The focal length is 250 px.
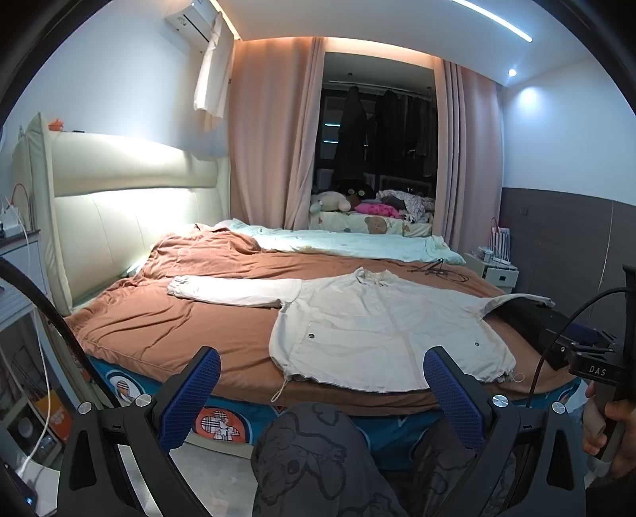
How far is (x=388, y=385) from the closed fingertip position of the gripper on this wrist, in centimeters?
37.6

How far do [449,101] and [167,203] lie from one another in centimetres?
243.4

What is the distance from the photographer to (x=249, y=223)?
2.085 m

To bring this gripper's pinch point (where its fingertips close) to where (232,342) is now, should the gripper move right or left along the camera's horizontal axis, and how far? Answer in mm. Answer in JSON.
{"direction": "left", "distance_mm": 208}

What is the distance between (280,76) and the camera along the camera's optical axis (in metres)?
1.650

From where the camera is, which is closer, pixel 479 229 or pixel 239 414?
pixel 239 414

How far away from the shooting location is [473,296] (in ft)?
3.029

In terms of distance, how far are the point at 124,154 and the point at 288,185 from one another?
4.664ft

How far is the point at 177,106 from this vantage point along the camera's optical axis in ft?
3.958

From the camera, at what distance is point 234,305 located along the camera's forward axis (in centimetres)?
75.4

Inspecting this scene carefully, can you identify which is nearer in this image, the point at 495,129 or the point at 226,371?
the point at 226,371

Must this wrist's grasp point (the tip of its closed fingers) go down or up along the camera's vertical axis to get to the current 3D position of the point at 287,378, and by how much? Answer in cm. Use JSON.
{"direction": "down", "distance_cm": 16.2}

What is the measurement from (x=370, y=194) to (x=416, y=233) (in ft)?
2.531

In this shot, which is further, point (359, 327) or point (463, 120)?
point (463, 120)

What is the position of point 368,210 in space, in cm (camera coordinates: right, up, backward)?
(48.5, 63.0, -228.1)

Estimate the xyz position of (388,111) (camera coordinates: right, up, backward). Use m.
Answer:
(0.750, 1.752, -2.103)

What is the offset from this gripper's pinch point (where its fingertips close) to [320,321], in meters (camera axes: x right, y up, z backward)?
(0.008, -0.096, -0.554)

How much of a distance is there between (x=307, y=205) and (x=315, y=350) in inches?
67.71

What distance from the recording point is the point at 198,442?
1.724 feet

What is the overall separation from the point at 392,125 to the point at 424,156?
459 millimetres

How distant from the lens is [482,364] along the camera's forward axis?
46.8 centimetres

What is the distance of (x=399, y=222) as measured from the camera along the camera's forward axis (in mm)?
2149

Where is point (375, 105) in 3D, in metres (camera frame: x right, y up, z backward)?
(0.658, 1.958, -2.262)

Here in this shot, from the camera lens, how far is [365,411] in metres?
0.442

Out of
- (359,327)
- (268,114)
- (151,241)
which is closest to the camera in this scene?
(359,327)

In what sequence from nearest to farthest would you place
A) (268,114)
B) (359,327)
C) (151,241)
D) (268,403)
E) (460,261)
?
(268,403)
(359,327)
(151,241)
(460,261)
(268,114)

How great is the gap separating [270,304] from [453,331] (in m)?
0.581
